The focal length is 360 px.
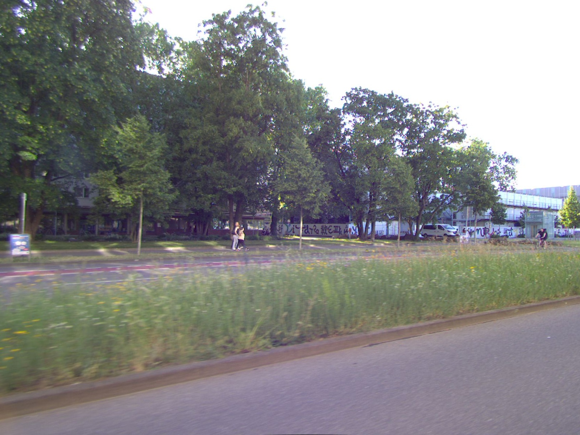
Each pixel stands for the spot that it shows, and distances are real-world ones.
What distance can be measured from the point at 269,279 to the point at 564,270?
6.85 metres

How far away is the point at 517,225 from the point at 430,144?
4741 cm

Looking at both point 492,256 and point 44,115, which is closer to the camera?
point 492,256

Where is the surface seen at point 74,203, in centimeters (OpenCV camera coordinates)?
(-1467, -93, 2522)

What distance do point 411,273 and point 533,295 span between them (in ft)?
7.76

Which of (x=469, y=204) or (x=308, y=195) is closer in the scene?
(x=308, y=195)

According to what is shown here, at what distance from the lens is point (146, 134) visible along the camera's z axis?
1910 cm

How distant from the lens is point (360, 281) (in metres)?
5.90

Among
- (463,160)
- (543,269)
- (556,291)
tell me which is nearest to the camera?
(556,291)

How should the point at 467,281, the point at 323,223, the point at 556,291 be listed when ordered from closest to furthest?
the point at 467,281 < the point at 556,291 < the point at 323,223

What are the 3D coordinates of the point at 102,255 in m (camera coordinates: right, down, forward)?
(-9.12, 1.79, 17.97)

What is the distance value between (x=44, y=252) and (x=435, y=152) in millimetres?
31352

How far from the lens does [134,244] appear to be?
23.4 m

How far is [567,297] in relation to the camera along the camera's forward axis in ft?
21.9

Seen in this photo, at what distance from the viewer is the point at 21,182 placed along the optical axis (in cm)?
2013

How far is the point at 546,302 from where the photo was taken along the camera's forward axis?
6285 mm

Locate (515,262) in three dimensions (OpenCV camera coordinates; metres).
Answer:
(5.40, 1.02, 8.24)

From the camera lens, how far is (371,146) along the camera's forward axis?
34194 millimetres

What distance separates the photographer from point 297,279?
5.57 m

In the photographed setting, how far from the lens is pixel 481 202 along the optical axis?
104 feet

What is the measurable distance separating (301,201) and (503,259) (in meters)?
16.3

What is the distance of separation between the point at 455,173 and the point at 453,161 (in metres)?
4.53

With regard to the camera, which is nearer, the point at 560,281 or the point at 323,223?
the point at 560,281
